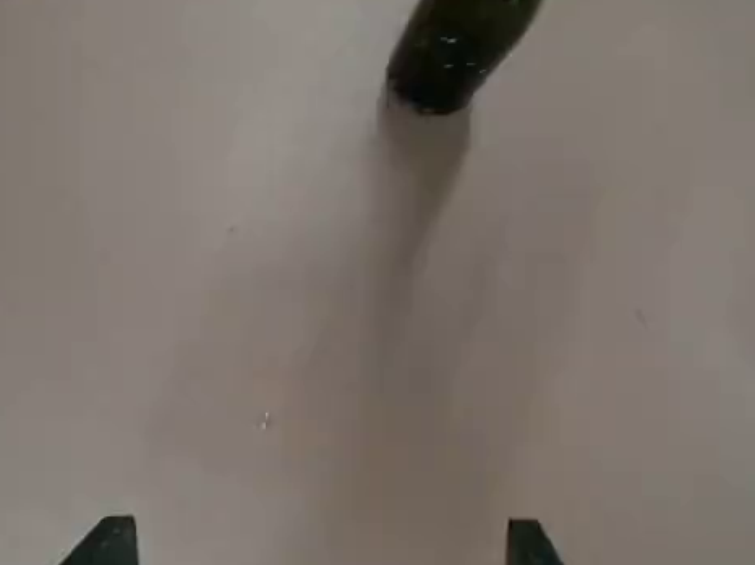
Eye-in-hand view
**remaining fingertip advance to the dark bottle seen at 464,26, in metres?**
0.348 metres

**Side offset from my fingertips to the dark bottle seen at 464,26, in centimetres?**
8.1 centimetres to the right

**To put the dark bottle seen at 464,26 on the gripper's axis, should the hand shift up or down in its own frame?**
up

